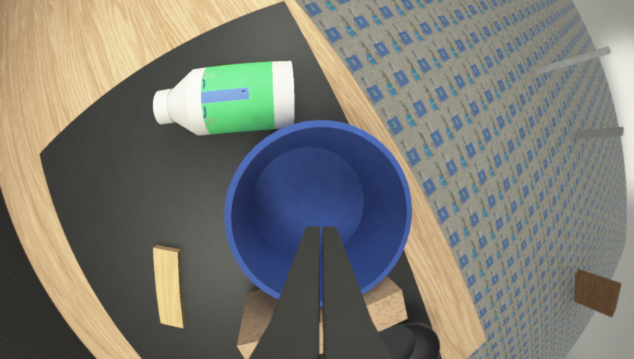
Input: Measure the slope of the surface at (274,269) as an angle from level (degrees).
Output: 85°
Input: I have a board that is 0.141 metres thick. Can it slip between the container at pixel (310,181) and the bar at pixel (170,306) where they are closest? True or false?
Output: false
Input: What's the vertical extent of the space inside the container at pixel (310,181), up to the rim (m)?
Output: 0.074 metres
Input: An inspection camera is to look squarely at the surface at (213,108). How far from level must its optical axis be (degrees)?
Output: 61°
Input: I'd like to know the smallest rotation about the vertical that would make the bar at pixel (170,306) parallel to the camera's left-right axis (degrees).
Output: 83°
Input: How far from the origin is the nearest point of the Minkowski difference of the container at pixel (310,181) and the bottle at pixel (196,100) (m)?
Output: 0.008 metres
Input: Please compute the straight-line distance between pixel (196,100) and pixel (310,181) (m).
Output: 0.122 metres
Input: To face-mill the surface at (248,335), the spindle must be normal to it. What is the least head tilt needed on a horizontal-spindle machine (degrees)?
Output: 0°
